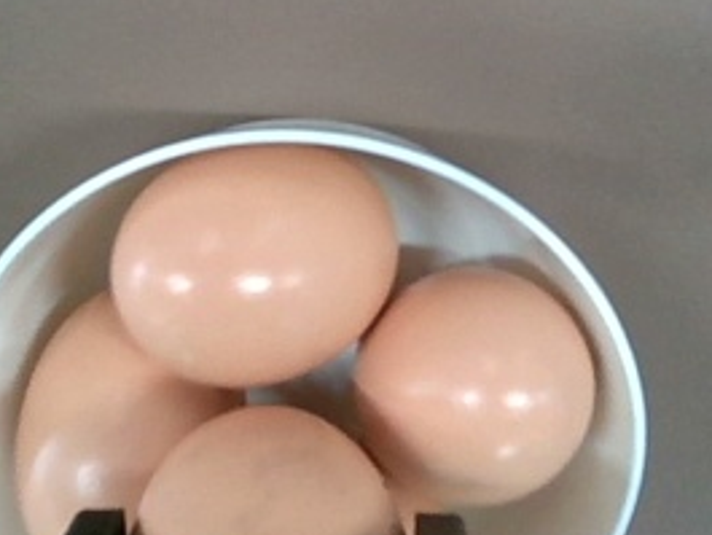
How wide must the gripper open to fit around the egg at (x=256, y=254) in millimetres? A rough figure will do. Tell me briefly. Around 49 mm across.
